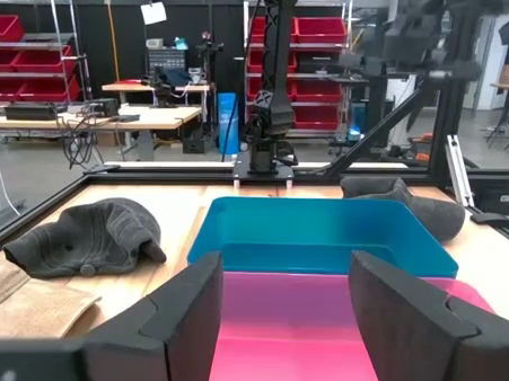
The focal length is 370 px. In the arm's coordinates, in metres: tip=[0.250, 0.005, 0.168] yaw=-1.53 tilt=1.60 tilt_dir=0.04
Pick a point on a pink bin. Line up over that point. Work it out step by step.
Pink bin: at (286, 331)
Going straight down, the gripper lands: below the picture
Error right in the picture ≈ 0.021 m
Error up in the picture ≈ 0.195 m
Picture right, in the arm's axes = (cos(yaw), sin(yaw)) = (cos(-1.53), sin(-1.53)) = (0.041, -0.999)
Picture up, in the arm's axes = (-sin(yaw), cos(yaw)) = (0.999, 0.041)
Move = error right × picture right + error up × picture up = 0.021 × (0.041, -0.999) + 0.195 × (0.999, 0.041) = (0.196, -0.013) m
New position = tip + move = (0.250, 0.005) + (0.196, -0.013) = (0.446, -0.008) m
Distance to move = √(0.196² + (-0.013)²) = 0.196 m
Lined up before the move (within 0.02 m)? 0.196 ≥ 0.02, so no
